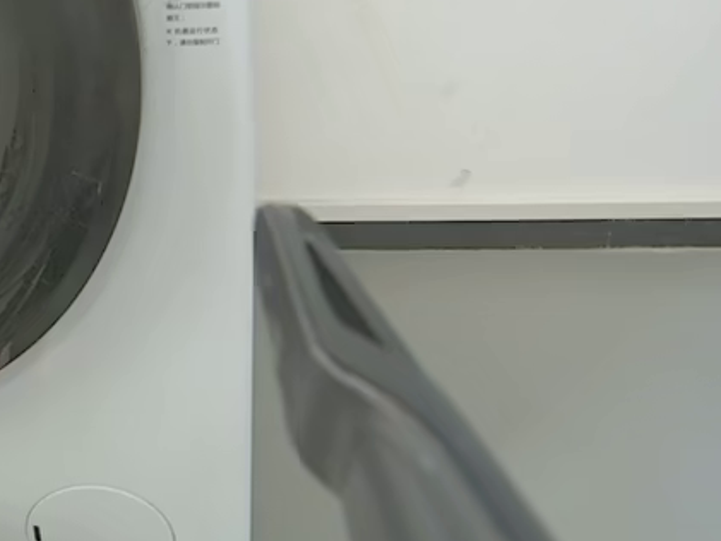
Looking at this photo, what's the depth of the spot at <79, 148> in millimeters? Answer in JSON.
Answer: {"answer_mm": 432}
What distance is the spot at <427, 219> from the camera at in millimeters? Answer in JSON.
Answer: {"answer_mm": 1200}
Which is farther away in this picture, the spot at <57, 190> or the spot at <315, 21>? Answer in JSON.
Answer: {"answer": "spot at <315, 21>"}
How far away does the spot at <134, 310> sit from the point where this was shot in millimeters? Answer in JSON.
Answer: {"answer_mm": 534}
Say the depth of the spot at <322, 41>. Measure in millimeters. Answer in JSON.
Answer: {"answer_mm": 1066}
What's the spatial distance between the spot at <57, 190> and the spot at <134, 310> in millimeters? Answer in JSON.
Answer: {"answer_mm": 116}
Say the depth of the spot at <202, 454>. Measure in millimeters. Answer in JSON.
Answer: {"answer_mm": 604}
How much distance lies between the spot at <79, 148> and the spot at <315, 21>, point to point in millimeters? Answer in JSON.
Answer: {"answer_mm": 670}
